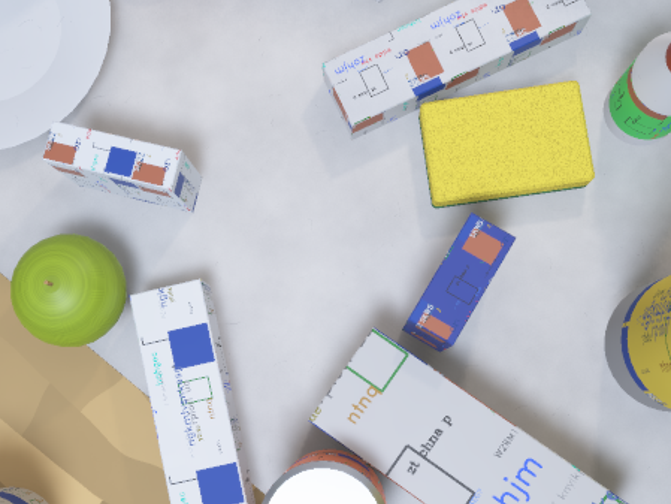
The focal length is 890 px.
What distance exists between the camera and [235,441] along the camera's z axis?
57.3 centimetres

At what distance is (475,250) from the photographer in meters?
0.529

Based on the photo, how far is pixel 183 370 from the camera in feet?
1.890

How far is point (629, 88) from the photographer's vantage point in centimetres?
57.4

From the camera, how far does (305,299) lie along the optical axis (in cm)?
62.0

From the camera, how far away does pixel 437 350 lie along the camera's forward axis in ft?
2.005

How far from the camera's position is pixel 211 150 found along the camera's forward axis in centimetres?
63.9

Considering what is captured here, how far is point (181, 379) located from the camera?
0.575 meters

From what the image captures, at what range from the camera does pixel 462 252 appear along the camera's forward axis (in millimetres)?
529
